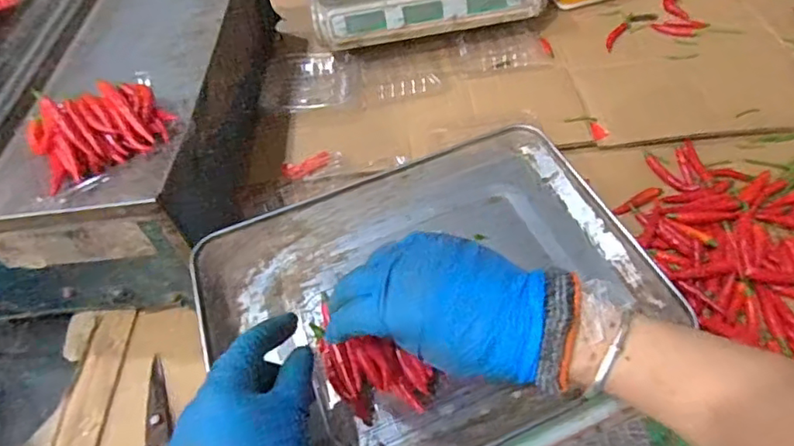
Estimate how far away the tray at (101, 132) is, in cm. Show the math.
Edges: (32, 151), (155, 95)
True size ≈ 11.8 cm
Size in pixels = sqrt((155 - 32)^2 + (151 - 95)^2) = 135 px
Focal length ≈ 570 px
Distance from the camera = focal length * true size / size in pixels = 570 * 11.8 / 135 = 49.8 cm
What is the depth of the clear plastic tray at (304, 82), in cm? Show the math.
Edges: (263, 85), (360, 79)
True size ≈ 13.4 cm
Size in pixels = sqrt((360 - 263)^2 + (85 - 79)^2) = 97 px
Distance from the camera = focal length * true size / size in pixels = 570 * 13.4 / 97 = 78.7 cm
